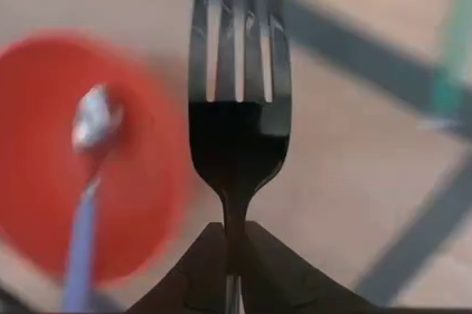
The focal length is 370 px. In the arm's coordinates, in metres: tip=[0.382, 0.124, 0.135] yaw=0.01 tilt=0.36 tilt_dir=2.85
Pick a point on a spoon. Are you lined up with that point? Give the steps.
Spoon: pixel (81, 240)
Spot straight below the gripper: (288, 153)
Gap right in the picture ≈ -0.110 m
Gap up in the picture ≈ -0.048 m
Picture right, in the arm's axes = (cos(yaw), sin(yaw)) = (cos(0.01), sin(0.01)) = (1.000, 0.010)
Picture up, in the arm's axes = (-sin(yaw), cos(yaw)) = (-0.010, 1.000)
Move = gap right × picture right + gap up × picture up = -0.110 × (1.000, 0.010) + (-0.048) × (-0.010, 1.000) = (-0.110, -0.049) m
Target = tip + move = (0.382, 0.124) + (-0.110, -0.049) = (0.272, 0.075) m
Length of the move = √((-0.110)² + (-0.049)²) = 0.120 m
Lined up (within 0.02 m)? 0.120 ≥ 0.02, so no
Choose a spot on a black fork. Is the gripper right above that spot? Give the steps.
Black fork: pixel (235, 73)
Spot straight below the gripper: (288, 153)
Gap right in the picture ≈ -0.001 m
Gap up in the picture ≈ 0.047 m
Picture right, in the arm's axes = (cos(yaw), sin(yaw)) = (cos(0.01), sin(0.01)) = (1.000, 0.010)
Picture up, in the arm's axes = (-sin(yaw), cos(yaw)) = (-0.010, 1.000)
Move = gap right × picture right + gap up × picture up = -0.001 × (1.000, 0.010) + 0.047 × (-0.010, 1.000) = (-0.001, 0.047) m
Target = tip + move = (0.382, 0.124) + (-0.001, 0.047) = (0.381, 0.171) m
Length of the move = √((-0.001)² + 0.047²) = 0.047 m
Lined up (within 0.02 m)? 0.047 ≥ 0.02, so no
